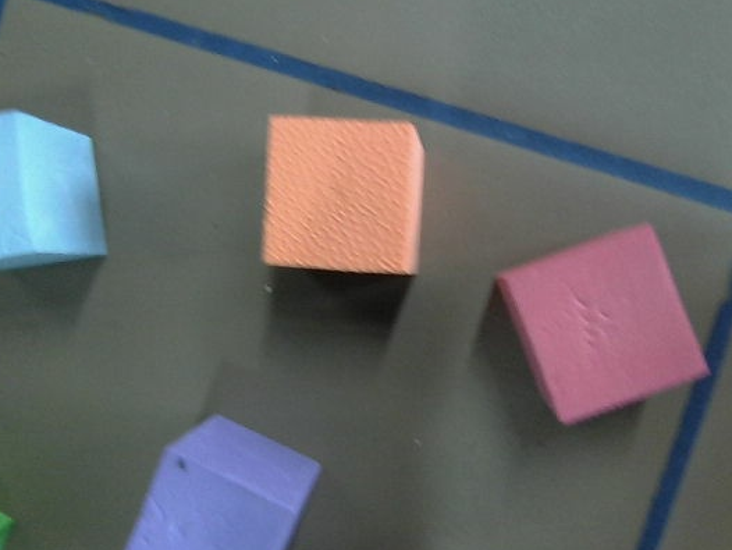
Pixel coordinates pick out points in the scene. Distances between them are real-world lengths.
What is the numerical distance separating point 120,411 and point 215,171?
13.4cm

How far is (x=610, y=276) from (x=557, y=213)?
0.066 meters

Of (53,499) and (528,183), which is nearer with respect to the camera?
(528,183)

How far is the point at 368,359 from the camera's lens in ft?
1.052

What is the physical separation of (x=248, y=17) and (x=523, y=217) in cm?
17.1

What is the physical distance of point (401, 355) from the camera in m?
0.318

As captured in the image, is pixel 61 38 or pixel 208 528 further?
pixel 61 38

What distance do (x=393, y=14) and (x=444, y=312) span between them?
0.149 m

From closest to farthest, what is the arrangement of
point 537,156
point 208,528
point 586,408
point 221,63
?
1. point 586,408
2. point 208,528
3. point 537,156
4. point 221,63

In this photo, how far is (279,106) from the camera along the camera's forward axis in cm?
32.5

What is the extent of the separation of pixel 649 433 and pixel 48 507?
310mm

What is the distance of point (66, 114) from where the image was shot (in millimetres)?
341

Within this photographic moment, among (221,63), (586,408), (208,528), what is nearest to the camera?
(586,408)

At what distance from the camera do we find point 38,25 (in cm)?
34.2

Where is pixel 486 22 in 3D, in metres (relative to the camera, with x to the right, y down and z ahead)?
(0.058, -0.122, 0.311)

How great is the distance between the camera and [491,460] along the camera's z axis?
313mm

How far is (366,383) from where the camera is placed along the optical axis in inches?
12.63

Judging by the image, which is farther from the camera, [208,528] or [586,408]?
[208,528]

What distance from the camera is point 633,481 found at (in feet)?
0.998

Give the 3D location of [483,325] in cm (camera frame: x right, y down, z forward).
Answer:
(5.7, 2.4, 31.3)

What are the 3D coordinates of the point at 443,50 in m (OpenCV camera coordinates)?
(0.038, -0.110, 0.314)

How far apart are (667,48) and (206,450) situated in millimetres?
281

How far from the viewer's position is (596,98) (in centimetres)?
30.4
